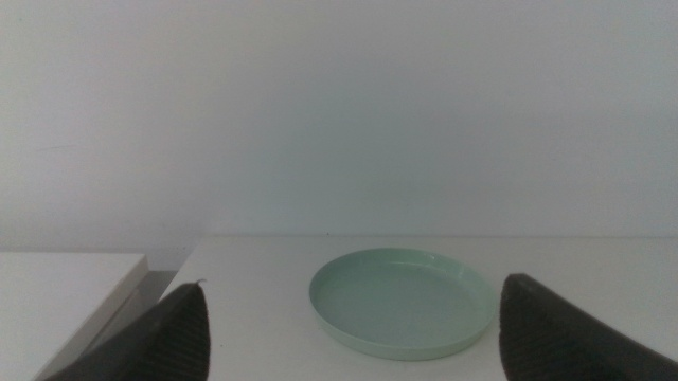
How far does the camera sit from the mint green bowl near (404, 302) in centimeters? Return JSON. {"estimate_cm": 50.1}
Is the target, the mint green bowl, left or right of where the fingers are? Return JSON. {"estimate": "right"}
